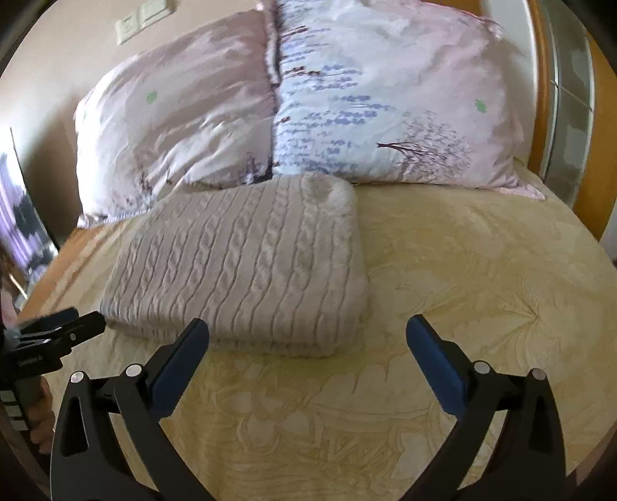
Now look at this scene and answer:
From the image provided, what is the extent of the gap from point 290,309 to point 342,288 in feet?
0.113

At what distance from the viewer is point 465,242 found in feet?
0.703

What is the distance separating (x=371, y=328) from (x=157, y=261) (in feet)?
0.625

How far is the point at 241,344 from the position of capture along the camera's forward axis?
15.4 cm

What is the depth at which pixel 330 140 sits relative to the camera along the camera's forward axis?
0.292 metres

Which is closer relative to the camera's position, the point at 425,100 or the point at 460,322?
the point at 460,322

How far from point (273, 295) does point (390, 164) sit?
239 mm

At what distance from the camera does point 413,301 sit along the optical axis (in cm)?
17.4

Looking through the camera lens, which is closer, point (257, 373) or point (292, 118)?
point (257, 373)

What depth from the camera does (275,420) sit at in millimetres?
119

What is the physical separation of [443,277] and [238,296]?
0.558ft

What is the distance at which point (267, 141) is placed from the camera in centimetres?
34.2

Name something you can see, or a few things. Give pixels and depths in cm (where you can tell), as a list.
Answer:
- yellow patterned bedspread (462,278): 18.1 cm
- pale grey cable-knit sweater (246,265)

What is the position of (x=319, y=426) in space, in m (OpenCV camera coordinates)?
(0.007, 0.106, 0.114)

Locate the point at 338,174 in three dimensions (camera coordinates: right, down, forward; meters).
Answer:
(0.041, -0.104, 0.311)

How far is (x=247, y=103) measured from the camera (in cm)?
31.4

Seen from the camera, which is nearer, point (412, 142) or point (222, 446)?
point (222, 446)

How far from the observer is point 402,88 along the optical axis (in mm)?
242
